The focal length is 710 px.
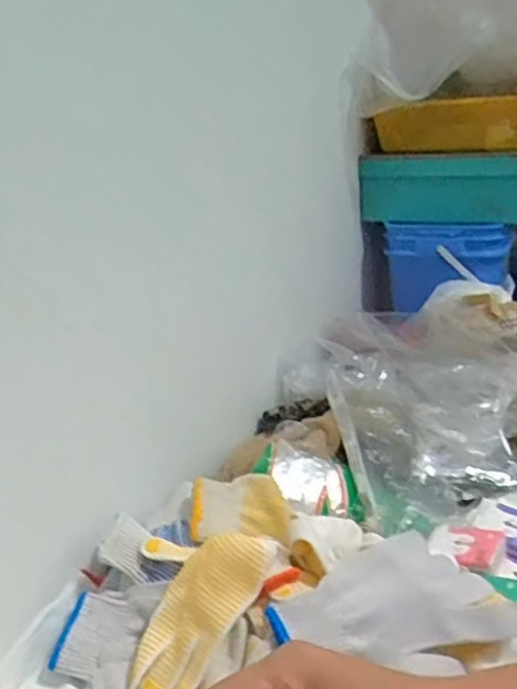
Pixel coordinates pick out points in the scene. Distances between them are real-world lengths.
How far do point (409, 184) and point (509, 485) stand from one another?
68.9 cm

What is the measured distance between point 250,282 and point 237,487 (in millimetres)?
788

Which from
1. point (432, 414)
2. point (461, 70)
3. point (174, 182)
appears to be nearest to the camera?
point (432, 414)

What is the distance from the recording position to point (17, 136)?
157.7 cm

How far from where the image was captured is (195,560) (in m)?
0.622

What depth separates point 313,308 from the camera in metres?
1.462

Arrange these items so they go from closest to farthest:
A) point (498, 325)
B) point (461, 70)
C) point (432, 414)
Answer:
point (432, 414)
point (498, 325)
point (461, 70)

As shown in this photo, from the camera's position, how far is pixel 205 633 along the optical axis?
0.584 meters

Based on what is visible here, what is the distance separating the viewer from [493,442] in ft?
2.827

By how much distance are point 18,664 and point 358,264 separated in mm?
1004

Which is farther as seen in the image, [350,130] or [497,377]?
[350,130]

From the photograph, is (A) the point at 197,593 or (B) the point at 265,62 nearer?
(A) the point at 197,593

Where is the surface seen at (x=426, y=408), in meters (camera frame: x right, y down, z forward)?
(0.212, 0.081, 0.885)

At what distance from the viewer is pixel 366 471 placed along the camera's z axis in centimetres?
79.4

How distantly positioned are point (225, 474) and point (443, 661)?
0.359 metres

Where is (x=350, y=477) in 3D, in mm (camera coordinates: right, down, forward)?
(105, 152, 802)

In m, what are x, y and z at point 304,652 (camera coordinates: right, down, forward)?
(0.019, 0.131, 0.294)

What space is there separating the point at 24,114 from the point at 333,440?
1.077 meters

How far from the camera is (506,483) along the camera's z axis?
828 mm

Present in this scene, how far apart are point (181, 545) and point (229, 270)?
2.779 ft

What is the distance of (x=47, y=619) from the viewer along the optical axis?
26.45 inches

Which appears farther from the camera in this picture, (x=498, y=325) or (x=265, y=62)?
(x=265, y=62)

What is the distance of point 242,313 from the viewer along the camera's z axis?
4.823ft
